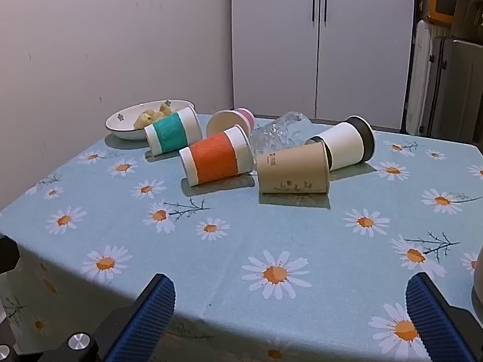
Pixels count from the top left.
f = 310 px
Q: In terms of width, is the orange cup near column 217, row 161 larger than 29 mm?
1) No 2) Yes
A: 2
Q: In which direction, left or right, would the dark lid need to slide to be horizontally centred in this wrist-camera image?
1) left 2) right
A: 1
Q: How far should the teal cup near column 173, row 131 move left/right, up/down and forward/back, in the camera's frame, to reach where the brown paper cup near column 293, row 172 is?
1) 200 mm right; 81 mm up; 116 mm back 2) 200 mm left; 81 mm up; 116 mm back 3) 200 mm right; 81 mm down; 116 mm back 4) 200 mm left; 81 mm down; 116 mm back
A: 3
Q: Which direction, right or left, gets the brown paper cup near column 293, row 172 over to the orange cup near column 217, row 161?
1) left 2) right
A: 1
